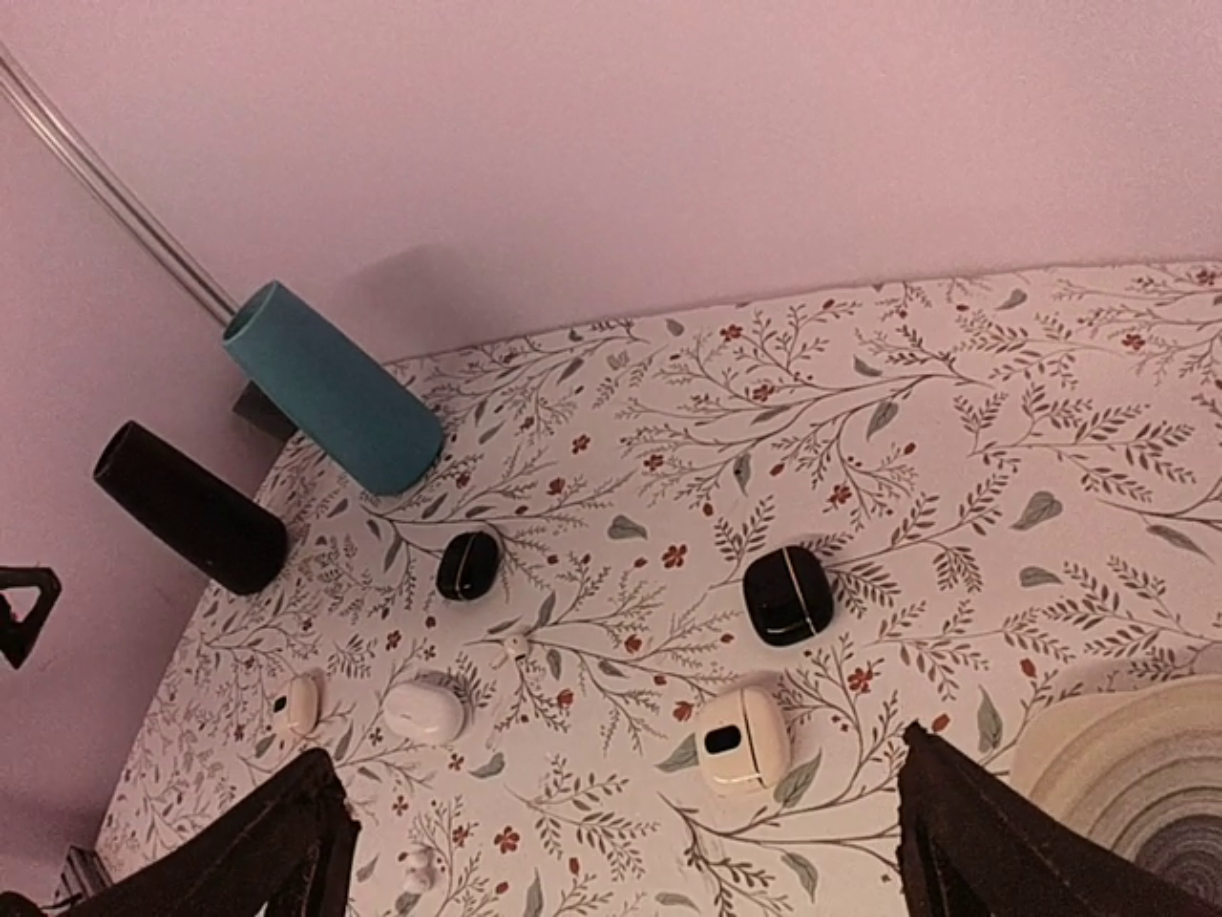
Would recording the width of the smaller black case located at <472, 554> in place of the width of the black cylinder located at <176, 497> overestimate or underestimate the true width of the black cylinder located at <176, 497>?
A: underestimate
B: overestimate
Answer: A
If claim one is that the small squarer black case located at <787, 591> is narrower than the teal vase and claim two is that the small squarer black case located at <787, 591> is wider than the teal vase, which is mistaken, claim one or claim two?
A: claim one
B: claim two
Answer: B
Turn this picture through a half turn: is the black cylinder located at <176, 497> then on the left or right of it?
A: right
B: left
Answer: A
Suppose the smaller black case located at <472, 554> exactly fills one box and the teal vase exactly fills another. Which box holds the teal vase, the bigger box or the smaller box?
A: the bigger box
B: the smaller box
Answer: A
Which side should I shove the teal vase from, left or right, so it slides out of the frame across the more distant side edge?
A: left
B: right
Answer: A
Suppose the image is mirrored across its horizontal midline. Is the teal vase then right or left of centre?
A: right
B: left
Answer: B
